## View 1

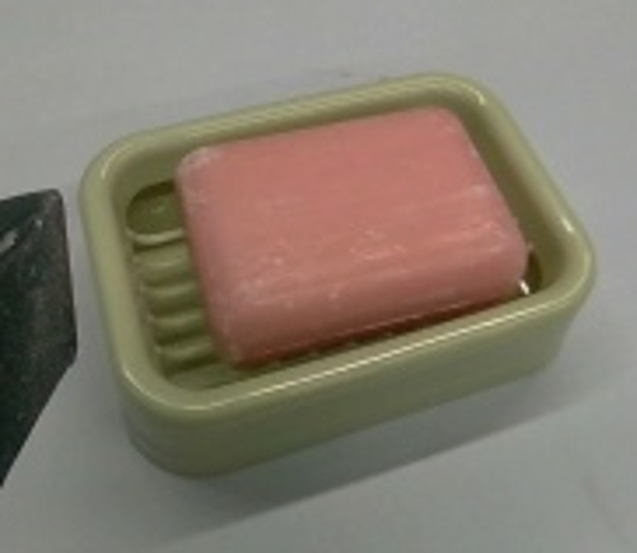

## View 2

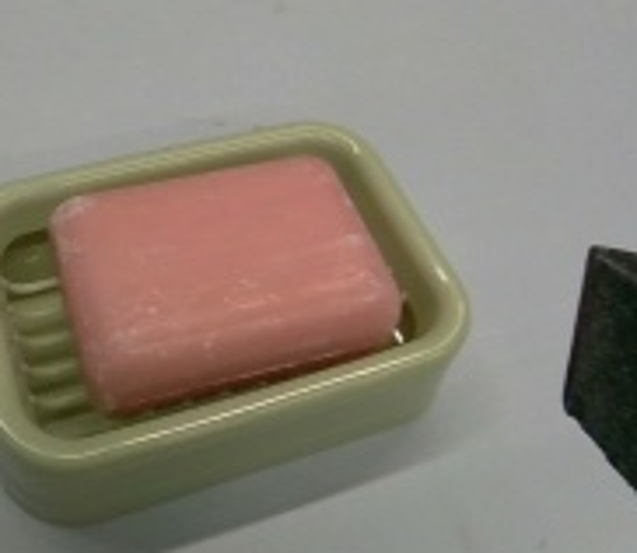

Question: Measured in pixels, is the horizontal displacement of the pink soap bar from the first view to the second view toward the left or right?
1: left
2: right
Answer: 1

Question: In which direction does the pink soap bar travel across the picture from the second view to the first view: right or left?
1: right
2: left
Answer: 1

